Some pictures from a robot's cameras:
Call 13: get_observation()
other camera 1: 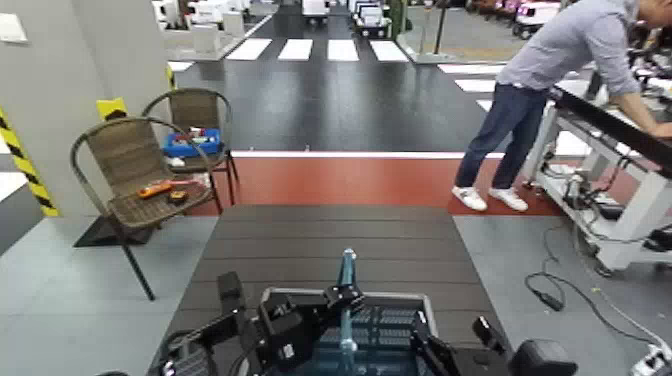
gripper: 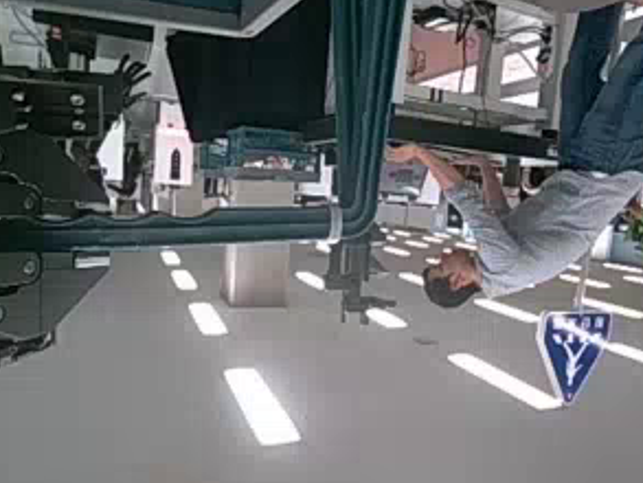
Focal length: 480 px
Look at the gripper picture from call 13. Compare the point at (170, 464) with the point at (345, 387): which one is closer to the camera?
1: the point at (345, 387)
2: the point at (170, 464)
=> 2
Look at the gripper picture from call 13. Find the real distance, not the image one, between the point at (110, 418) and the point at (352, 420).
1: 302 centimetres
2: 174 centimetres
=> 2
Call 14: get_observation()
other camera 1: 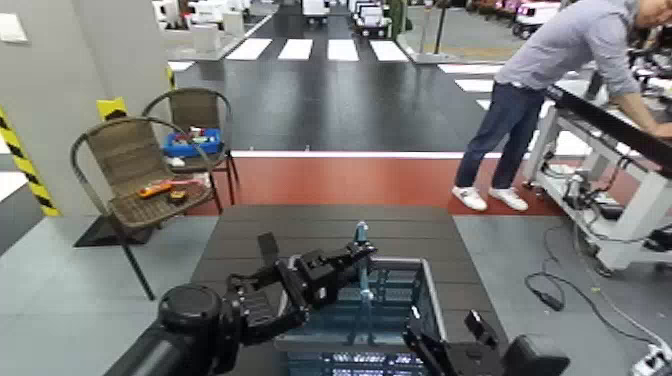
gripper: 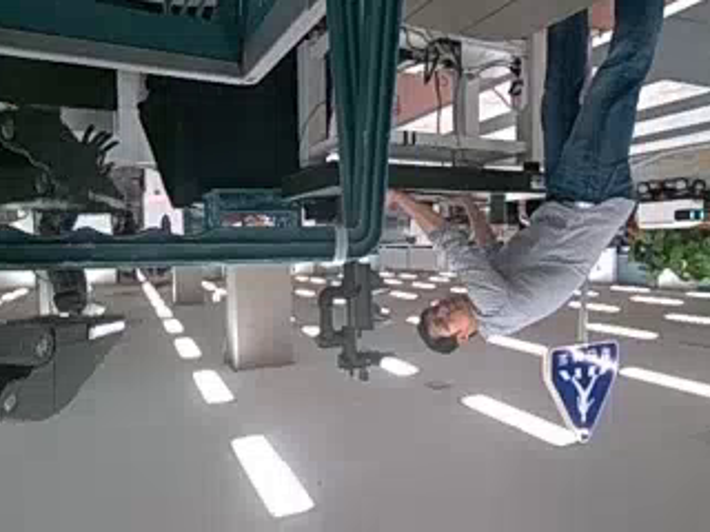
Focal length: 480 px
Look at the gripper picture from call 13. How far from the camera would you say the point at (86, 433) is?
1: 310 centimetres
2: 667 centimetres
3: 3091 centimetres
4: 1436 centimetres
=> 1
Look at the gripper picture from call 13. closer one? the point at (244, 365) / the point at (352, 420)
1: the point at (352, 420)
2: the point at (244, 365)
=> 1
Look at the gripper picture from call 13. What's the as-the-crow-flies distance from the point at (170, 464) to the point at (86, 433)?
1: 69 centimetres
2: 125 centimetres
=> 1
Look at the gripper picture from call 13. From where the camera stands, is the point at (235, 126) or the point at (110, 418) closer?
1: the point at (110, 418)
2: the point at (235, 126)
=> 2
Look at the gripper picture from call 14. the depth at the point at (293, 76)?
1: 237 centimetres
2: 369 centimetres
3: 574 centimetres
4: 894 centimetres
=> 1
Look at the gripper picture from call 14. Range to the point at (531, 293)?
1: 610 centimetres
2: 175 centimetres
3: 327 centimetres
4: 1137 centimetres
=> 2
